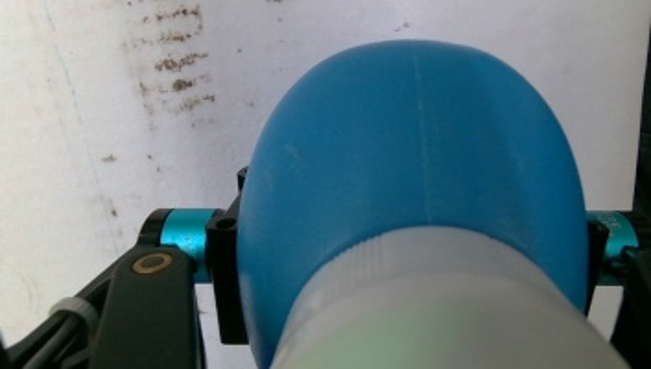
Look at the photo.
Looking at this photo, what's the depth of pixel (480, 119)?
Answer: Approx. 8.7 centimeters.
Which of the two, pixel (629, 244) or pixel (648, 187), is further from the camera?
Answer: Pixel (648, 187).
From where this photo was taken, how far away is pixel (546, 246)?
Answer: Approx. 8.1 centimeters.
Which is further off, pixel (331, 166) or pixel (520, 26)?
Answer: Pixel (520, 26).
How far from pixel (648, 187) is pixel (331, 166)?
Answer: Approx. 37.2 centimeters.
